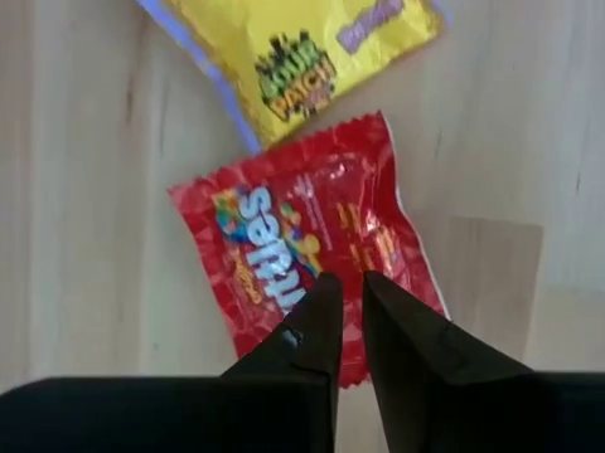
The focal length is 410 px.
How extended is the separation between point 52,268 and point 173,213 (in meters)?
0.052

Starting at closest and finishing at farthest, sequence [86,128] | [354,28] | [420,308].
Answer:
[420,308] < [354,28] < [86,128]

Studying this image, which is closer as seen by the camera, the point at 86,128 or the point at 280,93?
the point at 280,93

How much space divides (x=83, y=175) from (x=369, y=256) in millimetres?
104

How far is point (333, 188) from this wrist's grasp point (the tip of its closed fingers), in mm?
36

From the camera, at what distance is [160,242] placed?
0.147 metres

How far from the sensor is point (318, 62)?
11.8cm

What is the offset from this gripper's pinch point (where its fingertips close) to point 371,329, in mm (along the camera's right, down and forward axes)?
(1, 7, -10)

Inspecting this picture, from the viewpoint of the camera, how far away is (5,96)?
150 mm

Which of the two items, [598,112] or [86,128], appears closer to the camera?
[598,112]

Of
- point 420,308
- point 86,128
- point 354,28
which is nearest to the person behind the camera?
point 420,308

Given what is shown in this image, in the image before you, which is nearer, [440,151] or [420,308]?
[420,308]

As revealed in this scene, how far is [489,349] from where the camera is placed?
66 mm

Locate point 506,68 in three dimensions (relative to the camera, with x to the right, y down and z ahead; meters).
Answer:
(0.063, -0.049, 0.123)

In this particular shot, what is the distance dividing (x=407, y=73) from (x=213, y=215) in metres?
0.077

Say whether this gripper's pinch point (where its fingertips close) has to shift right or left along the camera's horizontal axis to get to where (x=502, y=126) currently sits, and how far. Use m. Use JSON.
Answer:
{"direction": "right", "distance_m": 0.047}

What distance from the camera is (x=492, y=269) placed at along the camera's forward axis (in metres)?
0.130

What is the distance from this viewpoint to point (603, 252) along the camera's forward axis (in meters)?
0.124

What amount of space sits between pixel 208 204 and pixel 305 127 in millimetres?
40

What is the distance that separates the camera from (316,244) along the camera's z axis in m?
0.129

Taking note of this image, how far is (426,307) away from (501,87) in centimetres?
8.1

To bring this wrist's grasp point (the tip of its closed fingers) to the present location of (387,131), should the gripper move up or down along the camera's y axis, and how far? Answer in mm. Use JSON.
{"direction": "up", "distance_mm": 47}

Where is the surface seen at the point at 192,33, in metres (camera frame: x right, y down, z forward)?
(-0.033, -0.059, 0.125)

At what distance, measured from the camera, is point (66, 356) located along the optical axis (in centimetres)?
15.7

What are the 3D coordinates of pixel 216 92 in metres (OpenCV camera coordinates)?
(-0.029, -0.045, 0.138)

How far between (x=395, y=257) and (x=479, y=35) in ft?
0.241

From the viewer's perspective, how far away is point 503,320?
0.131m
